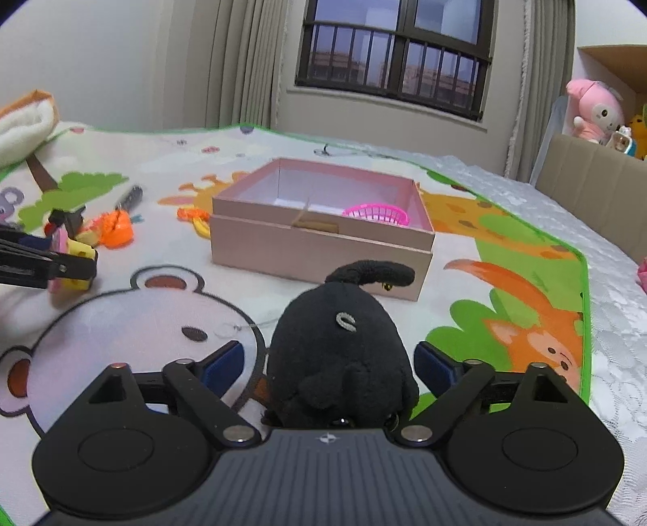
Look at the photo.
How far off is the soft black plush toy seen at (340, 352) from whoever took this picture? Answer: 10.3 cm
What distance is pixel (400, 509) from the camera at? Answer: 3.7 cm
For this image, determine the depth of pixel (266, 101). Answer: 178.1 cm
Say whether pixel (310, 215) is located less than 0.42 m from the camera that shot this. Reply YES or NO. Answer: YES
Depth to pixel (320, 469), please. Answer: 4.7 cm
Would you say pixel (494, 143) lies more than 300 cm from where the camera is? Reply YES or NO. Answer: NO
